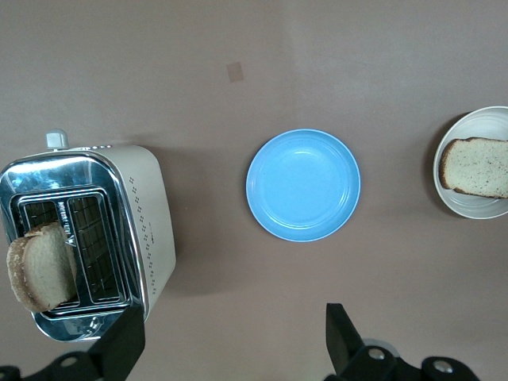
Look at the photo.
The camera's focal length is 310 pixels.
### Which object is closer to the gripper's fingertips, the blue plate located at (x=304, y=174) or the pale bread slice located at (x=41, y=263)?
the pale bread slice

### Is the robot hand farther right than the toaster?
yes

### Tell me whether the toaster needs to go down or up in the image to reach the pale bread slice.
down

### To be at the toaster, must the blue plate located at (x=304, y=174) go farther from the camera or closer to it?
closer

